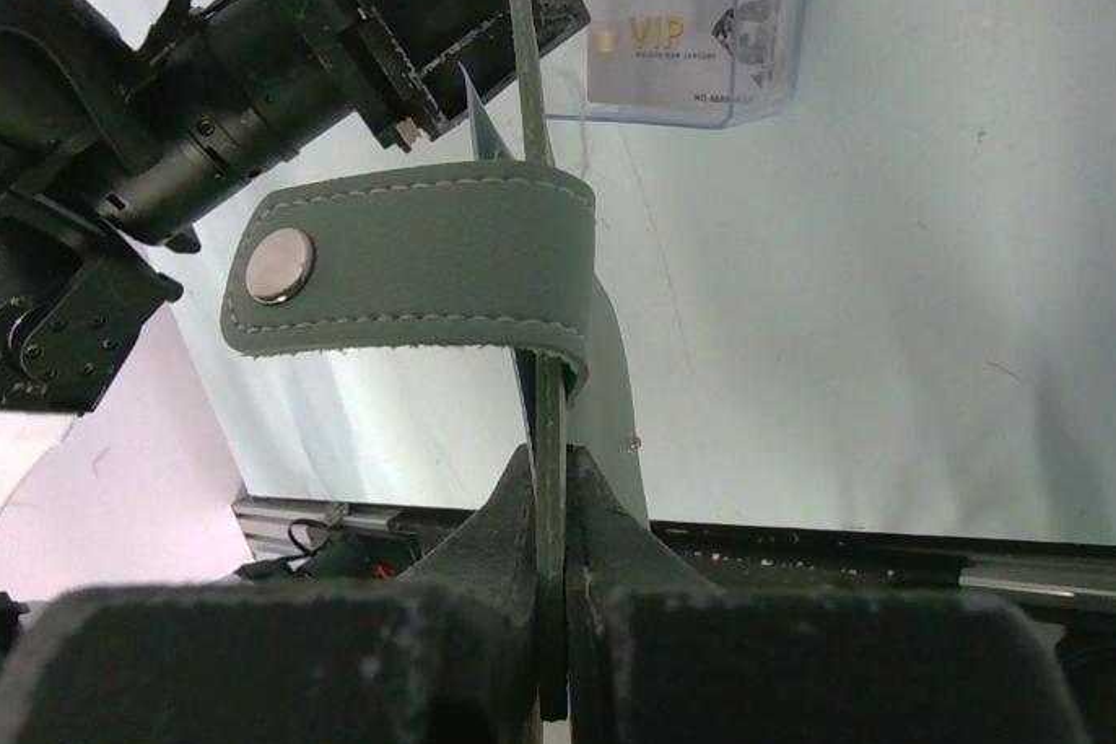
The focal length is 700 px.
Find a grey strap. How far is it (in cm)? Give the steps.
Position in the image: (454, 243)
Edges: (241, 242), (592, 281)
Size in pixels = sqrt((592 - 241)^2 + (281 - 242)^2) = 353 px
Actual size ≈ 4.7 cm
Depth = focal length * actual size / size in pixels = 700 * 4.7 / 353 = 9.3 cm
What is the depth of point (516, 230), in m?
0.087
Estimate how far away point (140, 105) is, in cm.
24.9
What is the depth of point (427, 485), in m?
0.594
